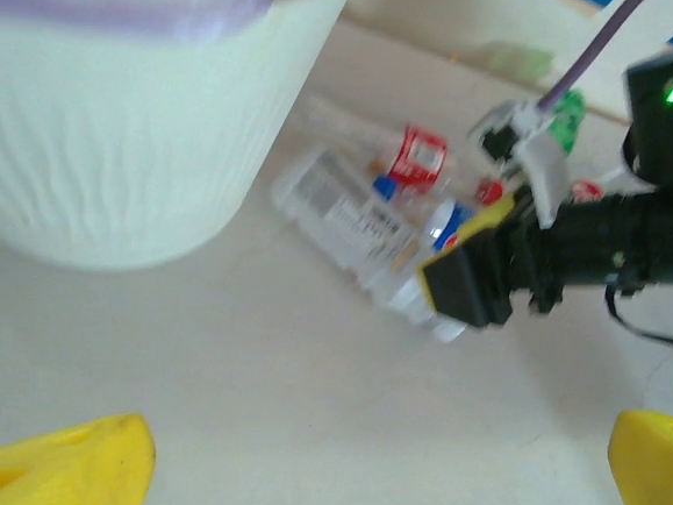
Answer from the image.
Would the hand remain short of the translucent pink bag @ <181, 13> following a 0.04 metres forward move along its axis? True or false?
Answer: True.
Would the hand remain short of the red label @ <420, 162> following a 0.6 metres forward move along its axis? True or false?
Answer: False.
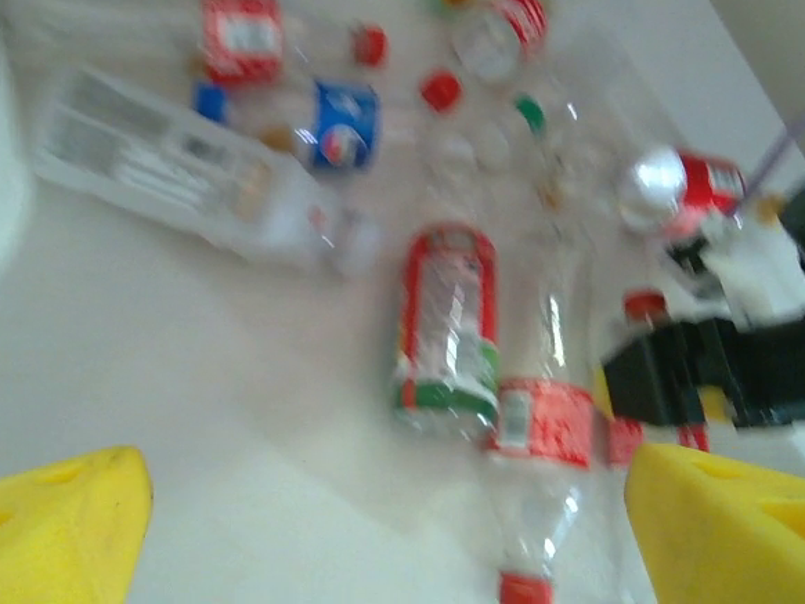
Would the hand remain short of the red cap @ <440, 89> following a 0.7 metres forward move along its axis? True or false?
Answer: False.
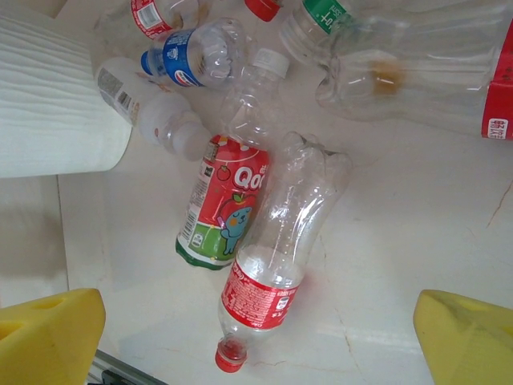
Would the hand remain short of the red cap @ <264, 14> following a 0.4 metres forward move along its axis? True or false?
Answer: False.
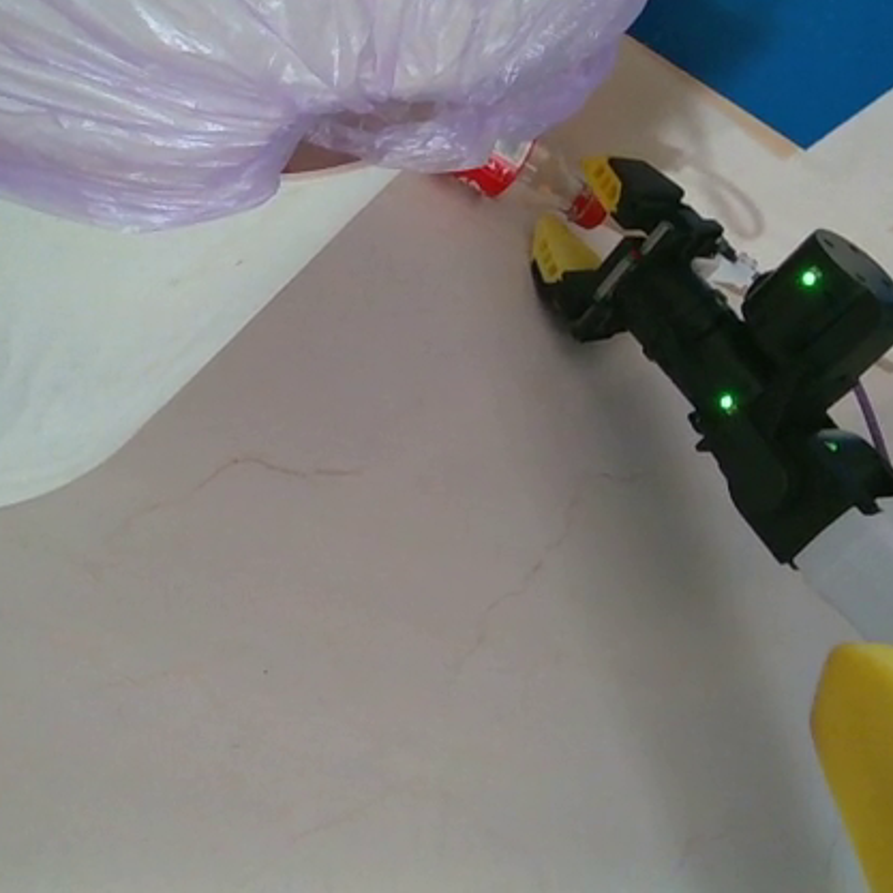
Would the hand remain short of the translucent pink bag @ <110, 46> following a 0.03 metres forward move along its axis? True or false?
Answer: True.
